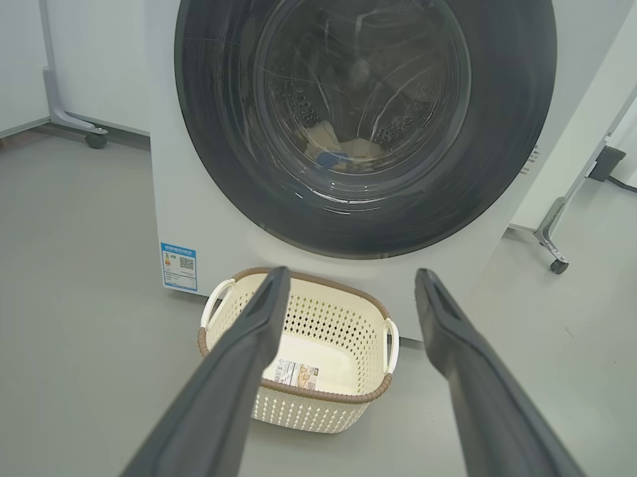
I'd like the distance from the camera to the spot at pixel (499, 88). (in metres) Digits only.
0.381

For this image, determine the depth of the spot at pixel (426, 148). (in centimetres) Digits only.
47.6

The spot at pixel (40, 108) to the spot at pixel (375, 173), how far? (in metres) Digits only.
1.264

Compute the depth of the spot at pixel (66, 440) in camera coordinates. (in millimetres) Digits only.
465

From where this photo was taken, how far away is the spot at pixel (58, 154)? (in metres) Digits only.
1.141

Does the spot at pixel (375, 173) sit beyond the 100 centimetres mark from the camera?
No.

